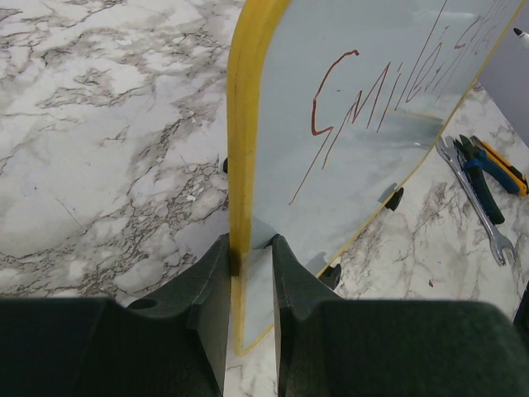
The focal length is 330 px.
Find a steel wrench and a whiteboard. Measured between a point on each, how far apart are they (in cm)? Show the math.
Steel wrench: pixel (449, 152), depth ≈ 51.8 cm
Whiteboard: pixel (366, 78), depth ≈ 12.6 cm
Gap in the image plane ≈ 25.7 cm
Depth gap = 51.8 - 12.6 = 39.2 cm
Distance = √(gap in the image plane² + depth gap²) = √(25.7² + 39.2²) = 46.9 cm
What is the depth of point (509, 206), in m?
0.55
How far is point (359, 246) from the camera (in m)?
0.38
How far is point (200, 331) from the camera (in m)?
0.07
